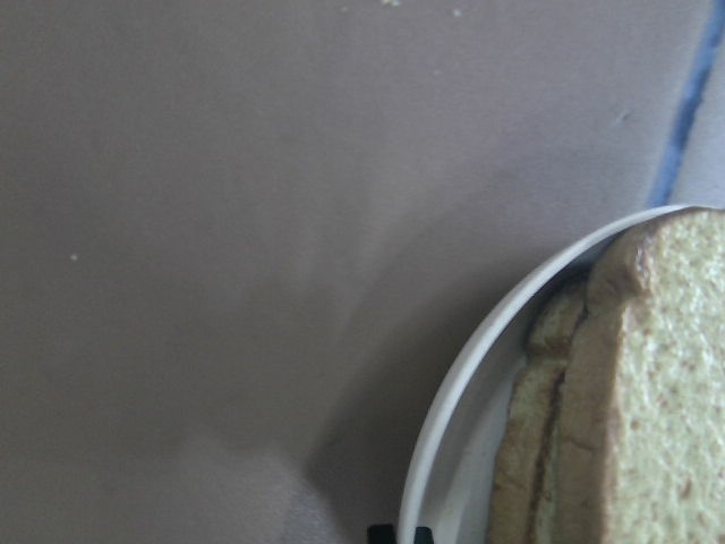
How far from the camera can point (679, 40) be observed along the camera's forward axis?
0.211 metres

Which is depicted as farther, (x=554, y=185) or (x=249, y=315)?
(x=554, y=185)

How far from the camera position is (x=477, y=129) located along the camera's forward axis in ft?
0.600

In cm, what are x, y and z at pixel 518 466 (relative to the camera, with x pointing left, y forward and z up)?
(-4.7, 16.1, -5.8)

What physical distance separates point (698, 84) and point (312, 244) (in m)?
0.179

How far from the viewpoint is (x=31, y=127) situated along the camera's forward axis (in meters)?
0.135

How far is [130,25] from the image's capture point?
14.0cm

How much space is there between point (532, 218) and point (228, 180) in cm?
11.1

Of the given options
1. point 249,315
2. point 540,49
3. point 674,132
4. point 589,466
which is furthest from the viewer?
point 674,132

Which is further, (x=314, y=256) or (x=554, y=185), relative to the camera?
(x=554, y=185)

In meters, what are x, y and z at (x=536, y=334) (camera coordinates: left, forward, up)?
(-0.058, 0.175, -0.020)

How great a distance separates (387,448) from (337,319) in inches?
2.05

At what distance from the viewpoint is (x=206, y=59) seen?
0.148 meters

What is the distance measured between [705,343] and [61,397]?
0.605 feet

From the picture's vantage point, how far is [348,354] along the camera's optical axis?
17.7 centimetres

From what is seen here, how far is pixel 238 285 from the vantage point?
161 millimetres

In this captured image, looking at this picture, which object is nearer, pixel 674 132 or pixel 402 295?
pixel 402 295

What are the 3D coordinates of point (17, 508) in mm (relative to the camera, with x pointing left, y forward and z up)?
(97, 147, -65)

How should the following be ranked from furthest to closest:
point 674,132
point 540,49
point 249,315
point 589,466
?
1. point 674,132
2. point 540,49
3. point 249,315
4. point 589,466

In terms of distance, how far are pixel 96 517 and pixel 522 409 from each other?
5.26 inches

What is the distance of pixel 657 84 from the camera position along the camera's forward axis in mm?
210

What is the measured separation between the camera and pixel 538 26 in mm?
186

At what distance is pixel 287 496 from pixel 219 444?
0.031m
